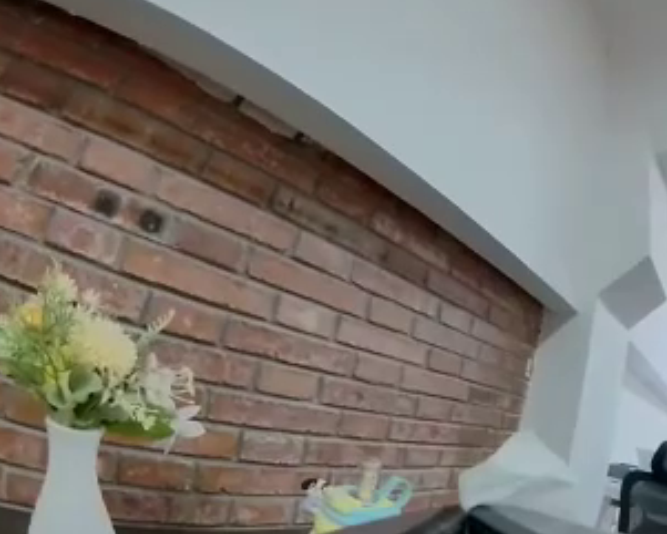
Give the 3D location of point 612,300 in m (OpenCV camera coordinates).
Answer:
(0.908, 0.069, 0.848)

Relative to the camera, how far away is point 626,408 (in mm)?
1478

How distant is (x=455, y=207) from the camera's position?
63.5 centimetres

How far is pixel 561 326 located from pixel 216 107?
1070mm

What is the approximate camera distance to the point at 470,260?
825 millimetres

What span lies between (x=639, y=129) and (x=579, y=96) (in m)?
0.288

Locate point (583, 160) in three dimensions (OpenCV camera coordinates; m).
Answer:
(0.822, -0.425, 0.953)

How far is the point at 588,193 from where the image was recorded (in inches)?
37.30

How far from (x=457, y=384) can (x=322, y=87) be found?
0.695 meters

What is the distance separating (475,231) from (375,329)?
301 mm

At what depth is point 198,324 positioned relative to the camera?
0.532 meters

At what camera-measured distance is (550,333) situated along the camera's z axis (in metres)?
0.919

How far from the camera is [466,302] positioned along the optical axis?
0.805m

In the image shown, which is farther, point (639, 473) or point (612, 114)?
point (612, 114)

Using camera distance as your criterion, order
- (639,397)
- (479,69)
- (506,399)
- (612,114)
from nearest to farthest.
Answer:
(479,69), (506,399), (612,114), (639,397)

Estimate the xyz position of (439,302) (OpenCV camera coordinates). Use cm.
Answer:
(24.6, 7.9, 76.2)

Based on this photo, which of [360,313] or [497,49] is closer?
[360,313]

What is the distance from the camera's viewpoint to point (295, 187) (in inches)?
24.86

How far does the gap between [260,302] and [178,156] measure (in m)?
0.262

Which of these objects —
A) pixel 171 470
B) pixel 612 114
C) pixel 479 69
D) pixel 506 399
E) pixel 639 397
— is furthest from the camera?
pixel 639 397

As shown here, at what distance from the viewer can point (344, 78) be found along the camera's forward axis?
21.24 inches

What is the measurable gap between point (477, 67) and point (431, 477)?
3.282 ft

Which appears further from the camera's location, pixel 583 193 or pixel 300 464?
pixel 583 193
